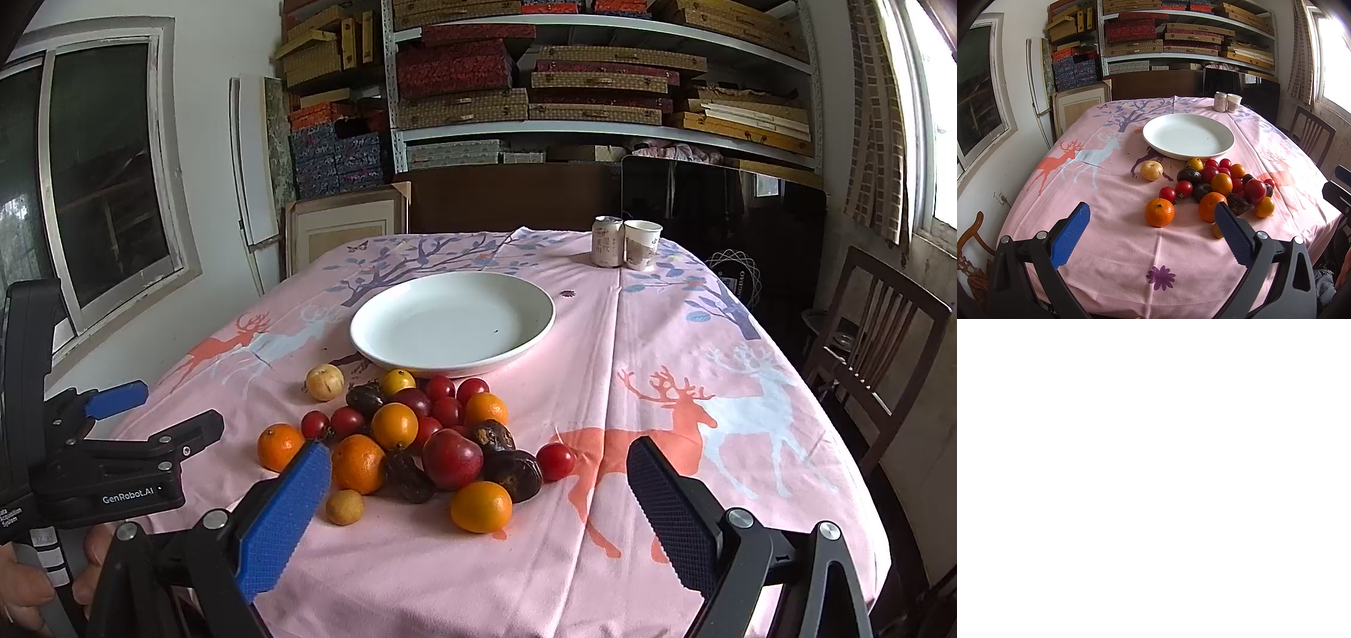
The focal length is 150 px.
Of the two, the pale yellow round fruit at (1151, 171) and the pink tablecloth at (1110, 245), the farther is the pale yellow round fruit.
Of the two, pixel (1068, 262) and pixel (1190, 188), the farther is pixel (1190, 188).
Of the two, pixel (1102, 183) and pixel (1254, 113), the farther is pixel (1254, 113).
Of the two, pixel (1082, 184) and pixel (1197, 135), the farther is pixel (1197, 135).
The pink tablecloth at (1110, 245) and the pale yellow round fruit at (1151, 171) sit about 15.7cm from each other.
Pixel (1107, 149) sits 40.3cm from the camera.
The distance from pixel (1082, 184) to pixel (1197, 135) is 34.3cm.
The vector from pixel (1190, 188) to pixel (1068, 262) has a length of 23.3cm.
